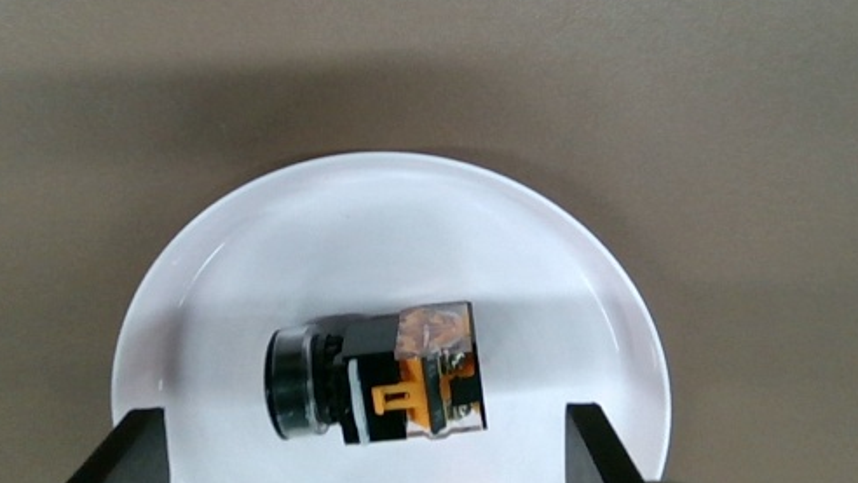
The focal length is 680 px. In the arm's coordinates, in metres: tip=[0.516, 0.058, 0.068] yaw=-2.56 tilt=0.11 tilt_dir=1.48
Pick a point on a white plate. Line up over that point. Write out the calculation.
White plate: pixel (368, 231)
Spot straight below the gripper: (383, 335)
Offset right in the picture ≈ -0.006 m
Offset up in the picture ≈ 0.027 m
Picture right, in the arm's axes = (cos(yaw), sin(yaw)) = (cos(-2.56), sin(-2.56)) = (-0.836, -0.549)
Picture up, in the arm's axes = (-sin(yaw), cos(yaw)) = (0.549, -0.836)
Move = offset right · picture right + offset up · picture up = -0.006 · (-0.836, -0.549) + 0.027 · (0.549, -0.836) = (0.020, -0.019) m
New position = tip + move = (0.516, 0.058) + (0.020, -0.019) = (0.536, 0.039) m
Length of the move = √(0.020² + (-0.019)²) = 0.028 m
Lined up already (within 0.02 m)? 0.028 ≥ 0.02, so no
